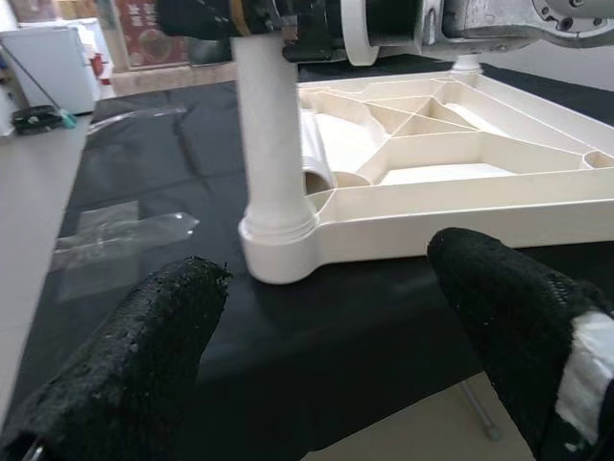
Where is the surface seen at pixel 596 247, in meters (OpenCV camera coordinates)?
(0.217, 0.011, 0.299)

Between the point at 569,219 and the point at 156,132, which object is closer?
the point at 569,219

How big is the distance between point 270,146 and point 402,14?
0.316ft

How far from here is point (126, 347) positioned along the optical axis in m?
0.061

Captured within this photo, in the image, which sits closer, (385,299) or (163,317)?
(163,317)

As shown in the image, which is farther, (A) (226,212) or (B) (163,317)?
(A) (226,212)

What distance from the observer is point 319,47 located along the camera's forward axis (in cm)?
19.9

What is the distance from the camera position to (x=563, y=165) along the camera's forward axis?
35.5cm

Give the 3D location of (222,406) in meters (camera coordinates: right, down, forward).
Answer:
(-0.052, 0.103, 0.235)

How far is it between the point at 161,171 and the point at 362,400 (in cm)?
35.6

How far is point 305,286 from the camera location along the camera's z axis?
0.923ft

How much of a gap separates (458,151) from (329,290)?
24.2 cm

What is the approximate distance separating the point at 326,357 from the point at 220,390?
0.221 feet

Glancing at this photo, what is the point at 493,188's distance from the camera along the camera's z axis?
301 millimetres

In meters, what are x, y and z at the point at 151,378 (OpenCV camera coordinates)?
(-0.026, 0.024, 0.065)

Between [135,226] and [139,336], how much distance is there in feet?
1.103

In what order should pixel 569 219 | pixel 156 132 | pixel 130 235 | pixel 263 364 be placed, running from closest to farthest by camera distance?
pixel 263 364
pixel 569 219
pixel 130 235
pixel 156 132

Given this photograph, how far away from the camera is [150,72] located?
1.175 m

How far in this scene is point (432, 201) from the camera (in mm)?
303

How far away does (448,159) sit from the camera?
1.398 feet

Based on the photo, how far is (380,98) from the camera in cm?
58.7

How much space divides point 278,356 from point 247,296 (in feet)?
0.172

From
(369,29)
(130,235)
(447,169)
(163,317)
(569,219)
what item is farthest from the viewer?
(447,169)
